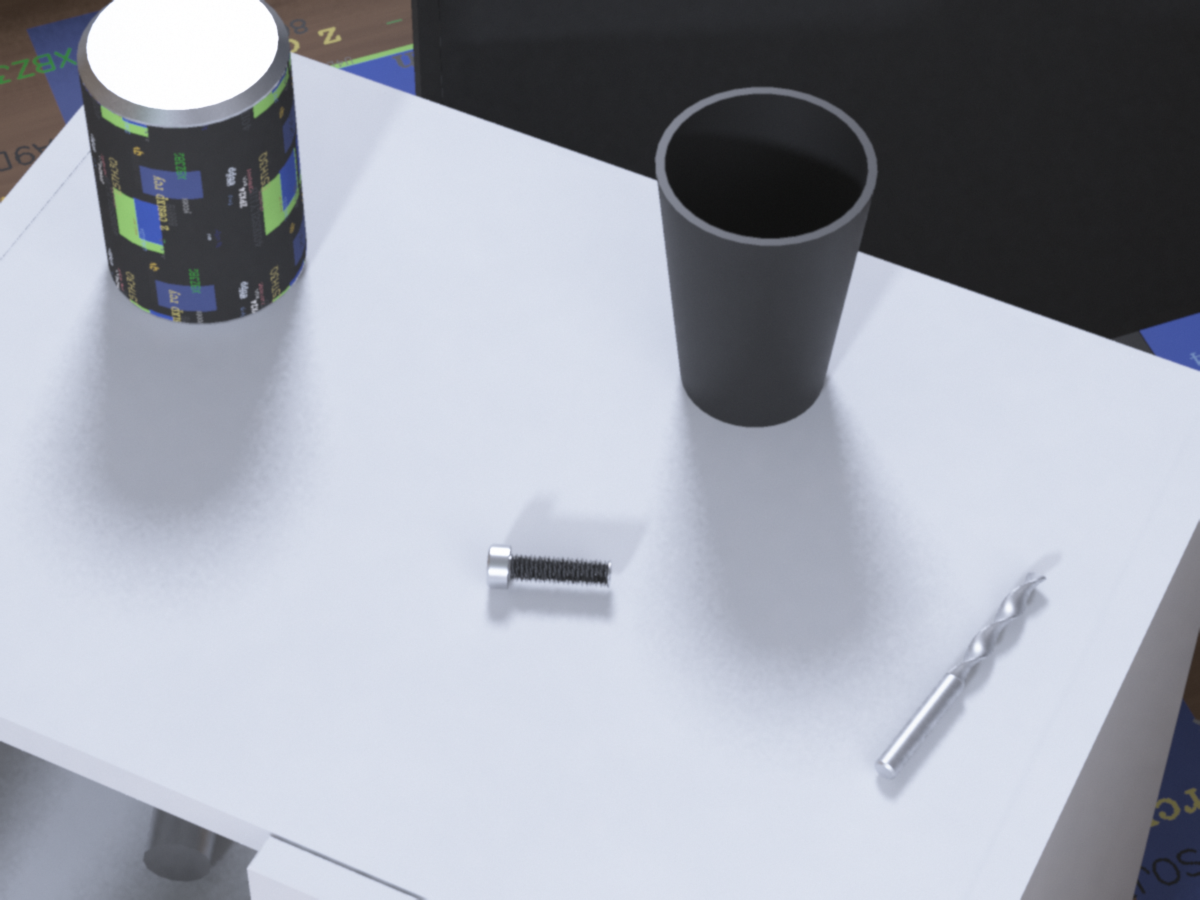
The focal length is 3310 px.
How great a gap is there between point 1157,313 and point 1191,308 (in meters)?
0.020

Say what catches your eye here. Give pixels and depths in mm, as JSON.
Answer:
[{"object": "bolt", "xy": [541, 569], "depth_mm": 1129}, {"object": "can", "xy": [195, 155], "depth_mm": 1141}]

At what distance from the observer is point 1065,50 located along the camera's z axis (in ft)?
4.870

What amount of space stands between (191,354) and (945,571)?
286mm

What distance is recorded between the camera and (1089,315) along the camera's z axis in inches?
64.63

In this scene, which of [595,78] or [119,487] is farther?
[595,78]

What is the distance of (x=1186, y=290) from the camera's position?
165.7 centimetres

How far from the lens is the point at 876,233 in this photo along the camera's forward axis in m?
1.531

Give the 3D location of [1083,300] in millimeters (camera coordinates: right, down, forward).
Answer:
(238, -74, 1630)

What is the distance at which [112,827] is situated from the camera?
131.8 centimetres

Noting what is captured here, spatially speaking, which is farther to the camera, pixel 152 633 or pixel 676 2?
pixel 676 2

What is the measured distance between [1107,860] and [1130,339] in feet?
1.775

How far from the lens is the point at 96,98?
1138mm

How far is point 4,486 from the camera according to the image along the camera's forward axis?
1.164 metres

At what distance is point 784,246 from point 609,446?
120mm

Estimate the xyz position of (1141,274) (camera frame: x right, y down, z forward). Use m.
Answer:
(0.267, -0.087, 1.632)

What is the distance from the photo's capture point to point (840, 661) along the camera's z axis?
1119mm

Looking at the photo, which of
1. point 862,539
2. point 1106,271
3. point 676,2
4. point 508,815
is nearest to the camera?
point 508,815
